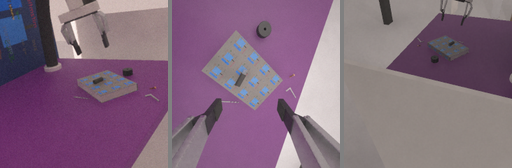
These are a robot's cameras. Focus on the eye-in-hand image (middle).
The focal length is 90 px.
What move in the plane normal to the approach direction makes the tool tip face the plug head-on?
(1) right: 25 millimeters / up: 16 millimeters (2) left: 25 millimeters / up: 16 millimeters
(2)
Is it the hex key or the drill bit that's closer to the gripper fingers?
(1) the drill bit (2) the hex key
(1)
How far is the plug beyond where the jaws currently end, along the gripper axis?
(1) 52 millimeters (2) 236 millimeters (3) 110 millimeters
(3)
